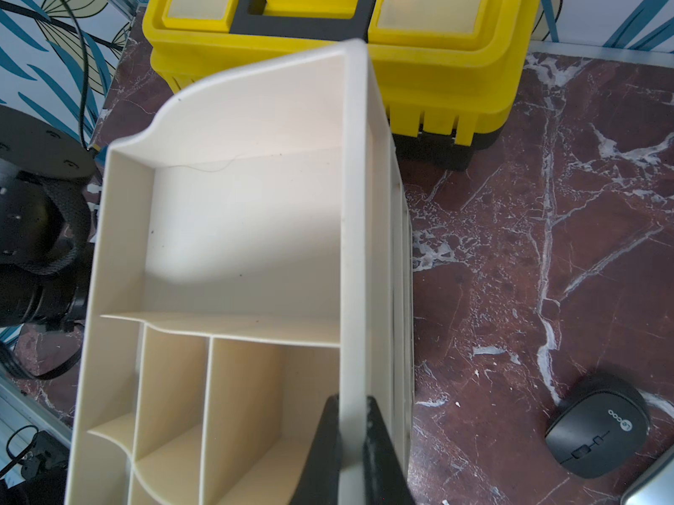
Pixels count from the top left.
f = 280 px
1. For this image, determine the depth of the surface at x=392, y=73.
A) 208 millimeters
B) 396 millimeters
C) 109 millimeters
A
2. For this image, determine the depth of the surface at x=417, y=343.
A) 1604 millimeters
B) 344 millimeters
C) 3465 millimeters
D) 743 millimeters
B
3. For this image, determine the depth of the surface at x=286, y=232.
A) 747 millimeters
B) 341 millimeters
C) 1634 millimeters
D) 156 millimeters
D
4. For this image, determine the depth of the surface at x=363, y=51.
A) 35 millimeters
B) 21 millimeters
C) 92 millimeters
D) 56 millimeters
C
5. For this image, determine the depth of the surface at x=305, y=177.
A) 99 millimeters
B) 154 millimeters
B
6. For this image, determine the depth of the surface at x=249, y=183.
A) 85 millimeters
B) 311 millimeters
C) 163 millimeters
C
